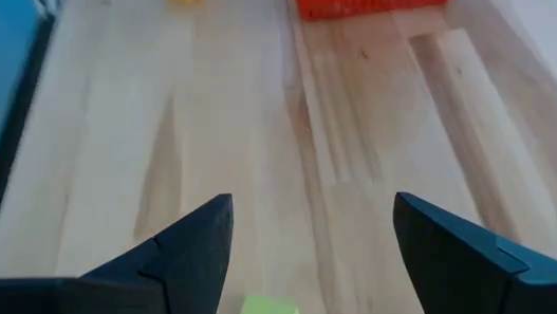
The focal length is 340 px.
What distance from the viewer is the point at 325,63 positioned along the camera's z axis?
0.270m

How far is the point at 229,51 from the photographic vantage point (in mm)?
289

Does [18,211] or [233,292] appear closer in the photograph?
[233,292]

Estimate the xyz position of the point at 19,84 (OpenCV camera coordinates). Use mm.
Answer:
(-231, -65, 305)

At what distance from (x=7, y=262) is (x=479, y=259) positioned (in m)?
0.278

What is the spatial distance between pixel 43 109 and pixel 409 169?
0.294m

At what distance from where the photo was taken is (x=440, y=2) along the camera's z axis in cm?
27.7

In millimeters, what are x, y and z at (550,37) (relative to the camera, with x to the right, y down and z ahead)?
(207, -91, 253)

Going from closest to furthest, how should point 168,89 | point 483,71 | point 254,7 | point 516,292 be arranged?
point 516,292
point 483,71
point 168,89
point 254,7

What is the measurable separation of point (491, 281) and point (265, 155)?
186 millimetres

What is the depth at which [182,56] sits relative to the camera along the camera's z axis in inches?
11.58

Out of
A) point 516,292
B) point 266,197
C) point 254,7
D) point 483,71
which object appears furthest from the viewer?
point 254,7

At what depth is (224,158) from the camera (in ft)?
0.800

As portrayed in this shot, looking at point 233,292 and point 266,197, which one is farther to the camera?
point 266,197

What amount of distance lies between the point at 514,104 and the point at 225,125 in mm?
205

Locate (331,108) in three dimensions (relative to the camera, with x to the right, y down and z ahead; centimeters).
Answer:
(3.9, -3.6, 25.1)

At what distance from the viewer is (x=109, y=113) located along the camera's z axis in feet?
0.906

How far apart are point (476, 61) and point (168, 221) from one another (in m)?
0.251

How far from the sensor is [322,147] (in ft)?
0.779

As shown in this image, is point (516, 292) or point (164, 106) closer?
point (516, 292)

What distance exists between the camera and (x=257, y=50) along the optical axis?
11.26 inches

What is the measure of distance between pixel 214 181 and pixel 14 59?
246 millimetres

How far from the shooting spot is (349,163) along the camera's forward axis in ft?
0.754
